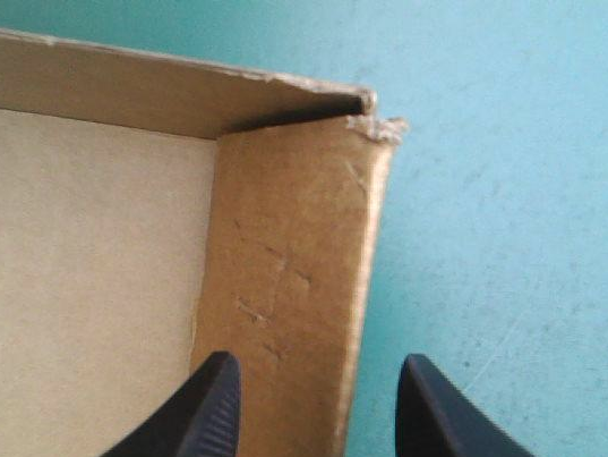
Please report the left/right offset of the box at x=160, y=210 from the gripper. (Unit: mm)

left 62 mm

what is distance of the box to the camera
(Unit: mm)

225 mm

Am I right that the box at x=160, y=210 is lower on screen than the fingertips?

no

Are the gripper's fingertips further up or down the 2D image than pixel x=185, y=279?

down

